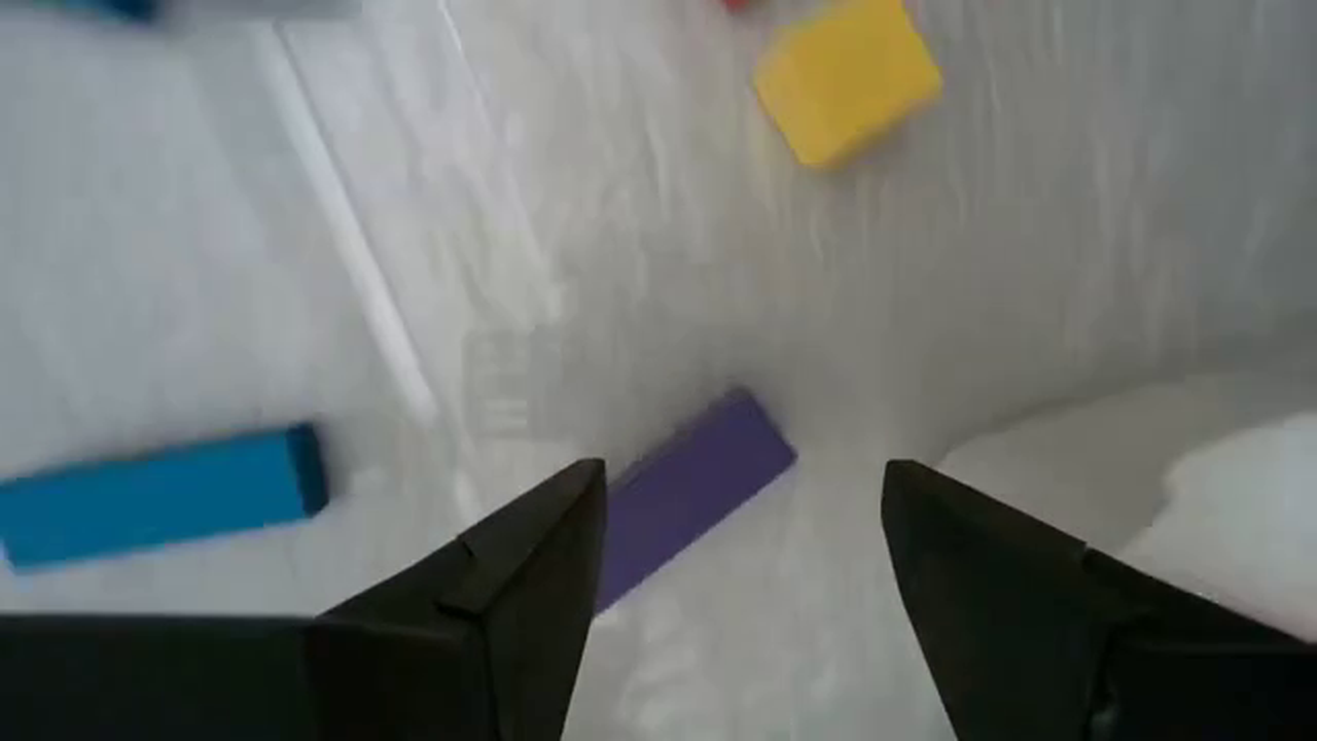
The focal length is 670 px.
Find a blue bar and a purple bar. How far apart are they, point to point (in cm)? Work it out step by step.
Blue bar: at (153, 495), depth ≈ 16.9 cm
Purple bar: at (626, 523), depth ≈ 17.7 cm
Difference across the image ≈ 12.2 cm
Depth difference = 17.7 − 16.9 = 0.8 cm
Distance = √(difference across the image² + depth difference²) = √(12.2² + 0.8²) = 12.2 cm
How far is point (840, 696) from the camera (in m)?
0.207
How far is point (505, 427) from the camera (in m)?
0.188
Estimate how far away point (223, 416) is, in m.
0.182
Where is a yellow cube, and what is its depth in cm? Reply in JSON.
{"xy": [844, 77], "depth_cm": 14.8}
